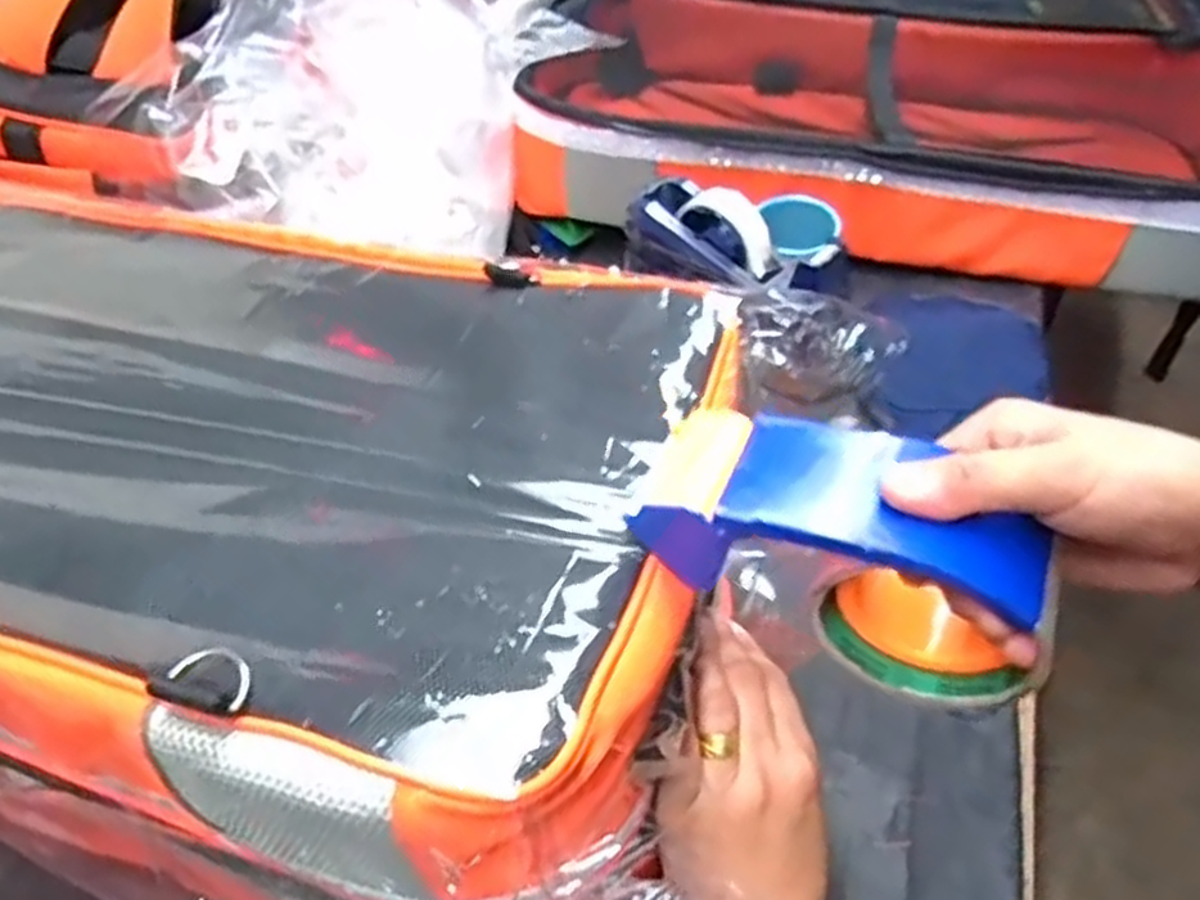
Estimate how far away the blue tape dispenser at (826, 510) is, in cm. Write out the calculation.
Edges: (668, 439), (1053, 638)
Physical size ≈ 16.7 cm
Size in pixels = √((1053 - 668)² + (638 - 439)²) = 433 px
Focal length ≈ 940 px
Depth = focal length × physical size / size in pixels = 940 × 16.7 / 433 = 36.3 cm
